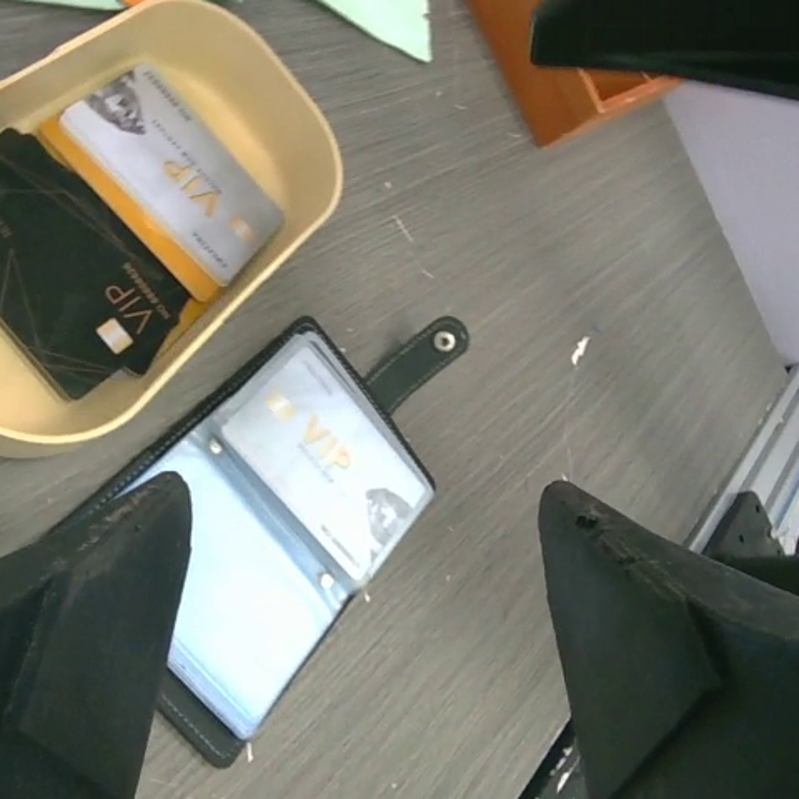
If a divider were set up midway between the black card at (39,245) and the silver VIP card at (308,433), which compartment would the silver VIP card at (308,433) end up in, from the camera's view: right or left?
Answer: Right
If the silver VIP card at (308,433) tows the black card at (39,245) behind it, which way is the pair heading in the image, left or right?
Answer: Right
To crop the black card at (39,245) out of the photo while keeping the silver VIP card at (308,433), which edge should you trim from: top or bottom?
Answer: Top
